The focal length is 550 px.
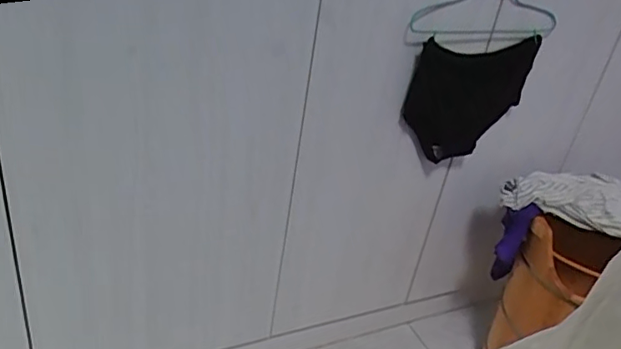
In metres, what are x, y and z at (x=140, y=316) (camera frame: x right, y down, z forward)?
(-0.375, 0.314, 1.214)

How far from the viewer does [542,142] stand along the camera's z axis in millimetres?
1265

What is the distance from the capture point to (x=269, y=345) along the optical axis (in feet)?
4.530

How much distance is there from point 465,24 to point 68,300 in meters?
0.991

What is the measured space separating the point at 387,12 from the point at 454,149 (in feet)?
1.192

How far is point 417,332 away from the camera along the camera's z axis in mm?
1538

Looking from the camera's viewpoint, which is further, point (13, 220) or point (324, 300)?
point (324, 300)

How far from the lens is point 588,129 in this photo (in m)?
1.285

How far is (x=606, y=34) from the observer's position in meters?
1.143

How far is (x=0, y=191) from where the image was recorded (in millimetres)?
1039

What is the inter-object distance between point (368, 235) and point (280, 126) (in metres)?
0.460

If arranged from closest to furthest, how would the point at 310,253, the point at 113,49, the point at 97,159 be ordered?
the point at 113,49 → the point at 97,159 → the point at 310,253

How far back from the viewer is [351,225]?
1.227 m

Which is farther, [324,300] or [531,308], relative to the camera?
[324,300]

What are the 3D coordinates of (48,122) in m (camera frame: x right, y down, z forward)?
(-0.454, -0.090, 0.953)

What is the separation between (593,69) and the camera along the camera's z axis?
118.7 cm

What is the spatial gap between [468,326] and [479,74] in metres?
0.819

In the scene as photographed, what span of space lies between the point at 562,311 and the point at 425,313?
476mm

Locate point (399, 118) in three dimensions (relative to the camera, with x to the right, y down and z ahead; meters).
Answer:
(0.169, -0.107, 1.043)

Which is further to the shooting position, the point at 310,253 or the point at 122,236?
the point at 310,253

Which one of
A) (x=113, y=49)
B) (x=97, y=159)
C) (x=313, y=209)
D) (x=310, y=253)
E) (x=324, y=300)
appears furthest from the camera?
(x=324, y=300)

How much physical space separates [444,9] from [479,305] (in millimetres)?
985

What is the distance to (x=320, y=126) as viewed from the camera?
92.9cm
